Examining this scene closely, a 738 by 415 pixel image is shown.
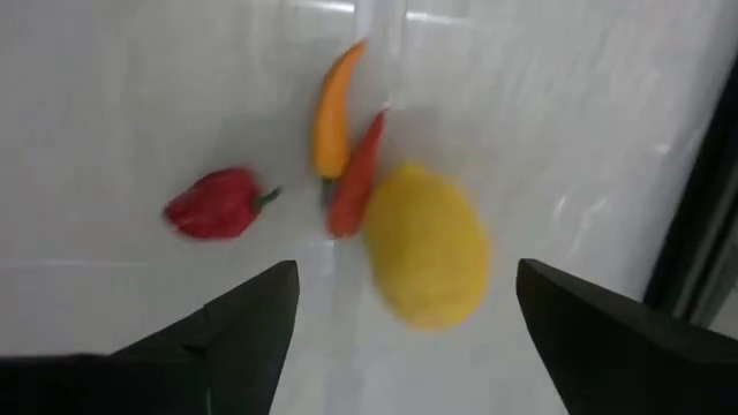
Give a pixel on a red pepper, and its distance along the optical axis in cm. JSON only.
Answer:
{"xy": [359, 174], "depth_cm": 16.1}

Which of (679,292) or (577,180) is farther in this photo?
(679,292)

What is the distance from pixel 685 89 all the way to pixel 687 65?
0.037 ft

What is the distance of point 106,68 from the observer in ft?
0.469

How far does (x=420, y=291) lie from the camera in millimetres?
146

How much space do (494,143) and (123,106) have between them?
159 millimetres

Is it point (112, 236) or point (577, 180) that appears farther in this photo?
point (577, 180)

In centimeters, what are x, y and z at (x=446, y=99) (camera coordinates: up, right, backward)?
(4.8, 3.4, -16.5)

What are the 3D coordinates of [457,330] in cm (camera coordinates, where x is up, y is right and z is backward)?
(-6.8, 4.9, -21.0)

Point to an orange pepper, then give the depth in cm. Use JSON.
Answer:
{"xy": [331, 110], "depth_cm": 15.0}

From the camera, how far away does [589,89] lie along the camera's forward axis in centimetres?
17.3

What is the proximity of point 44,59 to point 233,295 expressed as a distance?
0.133 metres

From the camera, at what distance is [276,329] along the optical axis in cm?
8.5

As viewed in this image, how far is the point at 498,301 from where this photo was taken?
20.8 cm

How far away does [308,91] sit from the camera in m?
0.156

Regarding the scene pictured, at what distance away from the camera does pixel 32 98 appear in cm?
14.3

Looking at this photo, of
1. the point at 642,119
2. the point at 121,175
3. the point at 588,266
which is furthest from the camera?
the point at 588,266

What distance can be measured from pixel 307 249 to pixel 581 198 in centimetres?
14.2

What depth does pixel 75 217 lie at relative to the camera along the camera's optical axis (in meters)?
0.160

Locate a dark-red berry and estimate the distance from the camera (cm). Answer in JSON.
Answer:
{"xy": [213, 202], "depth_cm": 15.0}

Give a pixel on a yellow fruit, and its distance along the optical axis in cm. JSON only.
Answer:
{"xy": [429, 244], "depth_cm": 14.4}
